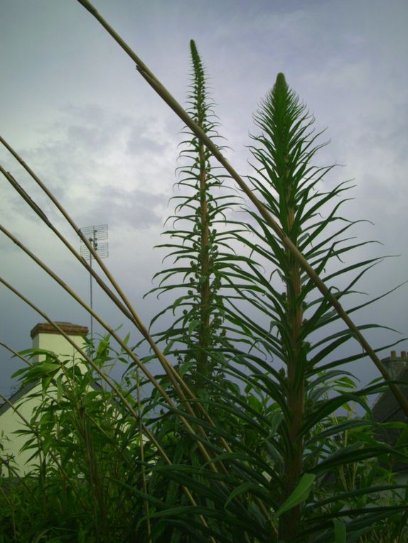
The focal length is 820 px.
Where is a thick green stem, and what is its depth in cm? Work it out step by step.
Location: (293, 388)
Edges: (287, 198), (290, 539)
Apparent span = √((290 − 287)² + (539 − 198)²) = 341 px
True span ≈ 134.0 cm
Distance = focal length × true span / apparent span = 820 × 134.0 / 341 = 322.2 cm
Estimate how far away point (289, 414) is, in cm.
317.1
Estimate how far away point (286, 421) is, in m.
3.185
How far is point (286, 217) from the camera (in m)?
3.430
